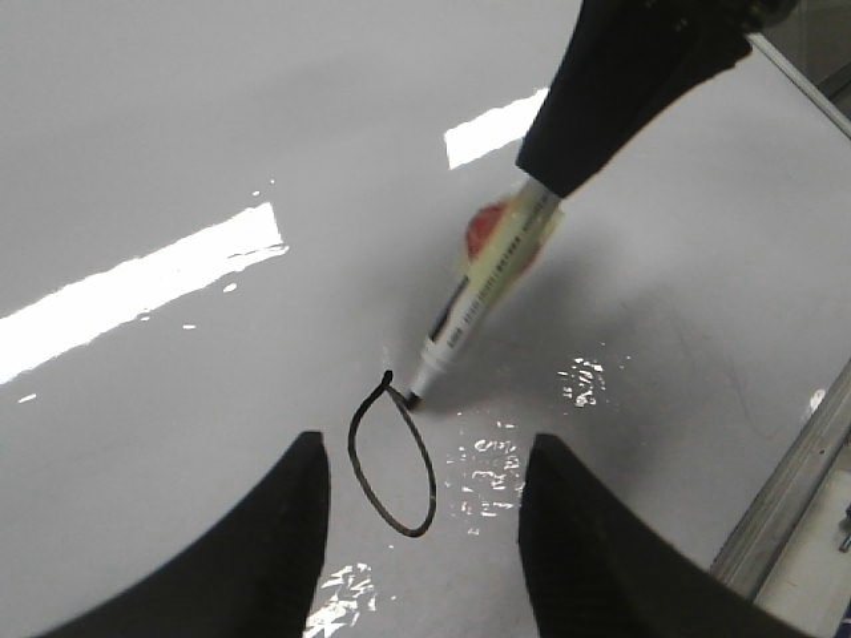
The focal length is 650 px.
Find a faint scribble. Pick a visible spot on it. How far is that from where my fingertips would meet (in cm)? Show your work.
Where the fingertips would meet: at (424, 479), depth ≈ 11.6 cm
Faint scribble: at (488, 464), depth ≈ 26.7 cm
Forward = object depth - fingertip depth = 26.7 - 11.6 = 15.1 cm
Right of the fingertips ≈ 2.6 cm
Down from the fingertips ≈ 3.7 cm
Straight-line distance = √(forward² + right² + down²) = √(15.1² + 2.6² + 3.7²) = 15.8 cm
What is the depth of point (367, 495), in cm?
24.1
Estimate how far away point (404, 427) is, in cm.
26.0
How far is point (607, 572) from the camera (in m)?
0.073
